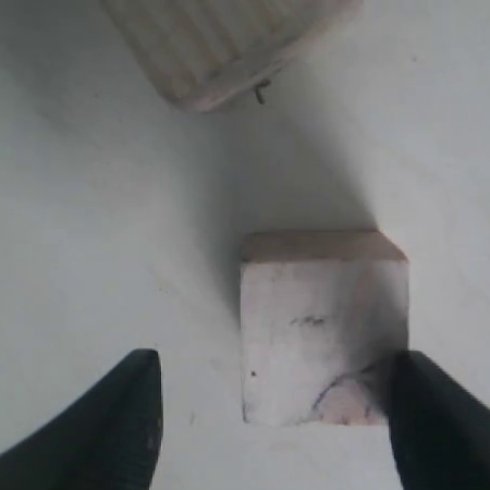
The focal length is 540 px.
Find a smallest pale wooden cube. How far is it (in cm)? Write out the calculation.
Location: (323, 327)
Edge pixels: (241, 328), (408, 326)
Apparent size = sqrt((408 - 241)^2 + (328 - 326)^2) = 167 px
Actual size ≈ 3.7 cm
Depth = focal length * actual size / apparent size = 540 * 3.7 / 167 = 12.0 cm
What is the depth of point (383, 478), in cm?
17.2
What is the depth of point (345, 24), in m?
0.146
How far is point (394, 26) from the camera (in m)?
0.146
